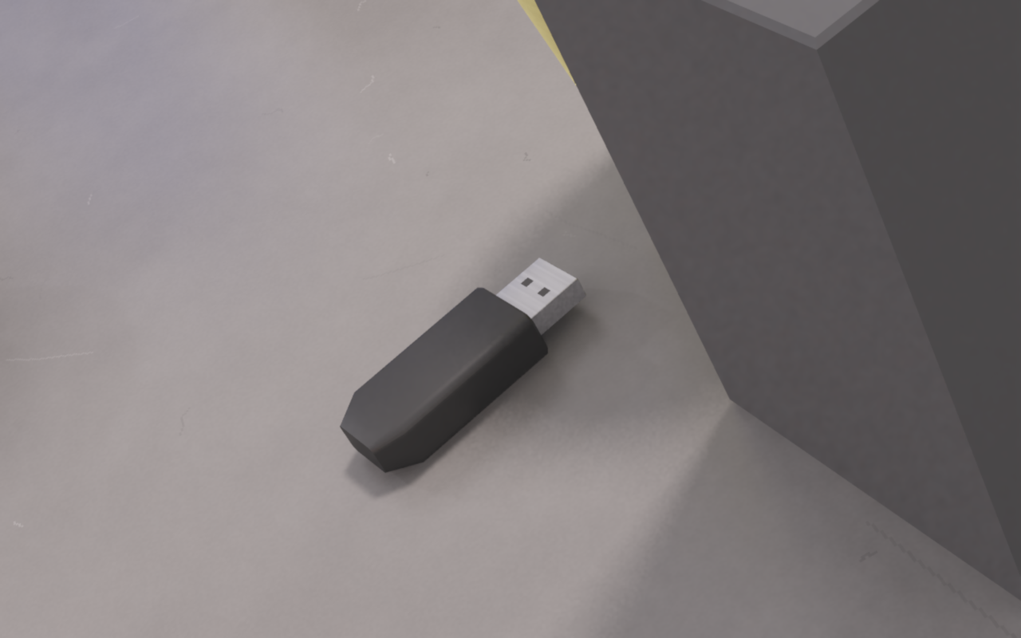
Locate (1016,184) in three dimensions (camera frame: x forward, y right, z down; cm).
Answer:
(22.6, 5.9, -1.6)

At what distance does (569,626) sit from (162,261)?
0.16 meters

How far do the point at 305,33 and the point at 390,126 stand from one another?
0.06 metres

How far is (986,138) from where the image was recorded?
22.0 cm

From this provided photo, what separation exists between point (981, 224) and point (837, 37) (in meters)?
0.04

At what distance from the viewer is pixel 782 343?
0.27m

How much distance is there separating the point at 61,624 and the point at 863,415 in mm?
155

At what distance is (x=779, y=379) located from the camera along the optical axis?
28.5cm

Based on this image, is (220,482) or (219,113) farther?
(219,113)

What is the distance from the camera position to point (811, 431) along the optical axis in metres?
0.29

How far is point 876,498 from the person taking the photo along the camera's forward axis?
28.4 centimetres

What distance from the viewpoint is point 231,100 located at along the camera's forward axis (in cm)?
45.6

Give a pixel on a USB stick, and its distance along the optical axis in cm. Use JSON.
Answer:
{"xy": [458, 368], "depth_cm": 33.2}

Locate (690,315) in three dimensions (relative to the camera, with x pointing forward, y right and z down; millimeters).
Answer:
(300, 28, -1)

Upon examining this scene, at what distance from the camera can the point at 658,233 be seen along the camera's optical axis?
287mm

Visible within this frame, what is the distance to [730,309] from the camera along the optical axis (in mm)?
282

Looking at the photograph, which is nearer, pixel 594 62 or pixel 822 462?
pixel 594 62

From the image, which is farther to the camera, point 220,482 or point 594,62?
point 220,482
